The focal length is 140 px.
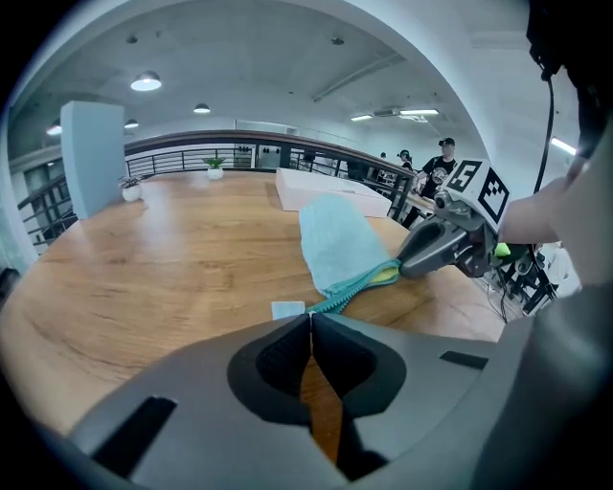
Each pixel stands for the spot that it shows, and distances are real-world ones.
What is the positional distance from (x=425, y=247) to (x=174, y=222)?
0.413 m

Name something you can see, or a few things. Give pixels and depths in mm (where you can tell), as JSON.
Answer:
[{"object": "small white tag", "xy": [286, 310]}, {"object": "zipper", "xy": [336, 300], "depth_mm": 142}]

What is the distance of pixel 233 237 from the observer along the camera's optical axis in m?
0.208

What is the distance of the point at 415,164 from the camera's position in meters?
3.881

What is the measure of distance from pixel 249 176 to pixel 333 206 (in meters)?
0.538

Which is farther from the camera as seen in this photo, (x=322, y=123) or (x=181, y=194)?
(x=322, y=123)

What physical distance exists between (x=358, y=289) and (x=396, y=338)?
0.305 feet

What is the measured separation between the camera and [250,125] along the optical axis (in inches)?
188.45

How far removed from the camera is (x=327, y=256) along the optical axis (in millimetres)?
180

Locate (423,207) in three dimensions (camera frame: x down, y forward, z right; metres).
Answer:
(-0.358, 1.194, 1.162)

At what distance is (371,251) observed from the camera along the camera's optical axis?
0.199 meters

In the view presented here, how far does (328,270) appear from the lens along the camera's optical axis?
169 mm

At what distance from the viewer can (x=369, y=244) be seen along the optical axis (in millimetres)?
205

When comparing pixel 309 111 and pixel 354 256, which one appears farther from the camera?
pixel 309 111

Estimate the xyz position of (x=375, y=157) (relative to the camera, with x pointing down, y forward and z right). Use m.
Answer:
(-0.695, 1.007, 0.555)

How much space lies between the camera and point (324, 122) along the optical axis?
4.611 meters

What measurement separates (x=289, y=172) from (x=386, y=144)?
20.136 feet

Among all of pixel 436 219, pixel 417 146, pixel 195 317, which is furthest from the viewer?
pixel 417 146
